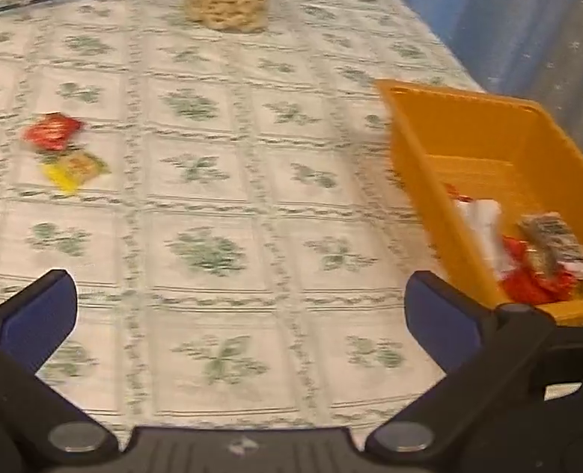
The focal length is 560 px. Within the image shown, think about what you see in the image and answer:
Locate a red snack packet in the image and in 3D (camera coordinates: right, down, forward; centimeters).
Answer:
(52,129), at (-18.5, -7.9, 40.0)

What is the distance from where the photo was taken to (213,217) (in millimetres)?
408

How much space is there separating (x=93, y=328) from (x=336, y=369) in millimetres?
149

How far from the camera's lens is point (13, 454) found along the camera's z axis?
0.186 ft

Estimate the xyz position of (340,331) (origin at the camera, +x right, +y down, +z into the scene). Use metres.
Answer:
(0.033, 0.063, 0.368)

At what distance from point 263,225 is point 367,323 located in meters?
0.107

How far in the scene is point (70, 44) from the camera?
20.05 inches

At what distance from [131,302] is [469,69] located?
1.005 metres

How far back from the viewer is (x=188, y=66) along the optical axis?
536 millimetres

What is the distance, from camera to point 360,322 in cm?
37.7

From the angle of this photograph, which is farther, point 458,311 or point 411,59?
point 411,59

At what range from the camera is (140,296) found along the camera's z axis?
342mm

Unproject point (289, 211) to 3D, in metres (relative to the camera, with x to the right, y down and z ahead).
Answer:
(-0.002, -0.020, 0.436)

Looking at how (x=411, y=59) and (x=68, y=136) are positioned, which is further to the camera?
(x=411, y=59)

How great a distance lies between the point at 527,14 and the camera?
1.000 meters

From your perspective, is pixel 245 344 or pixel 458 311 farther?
pixel 245 344

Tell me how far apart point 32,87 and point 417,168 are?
1.124ft

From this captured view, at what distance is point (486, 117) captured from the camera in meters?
0.539
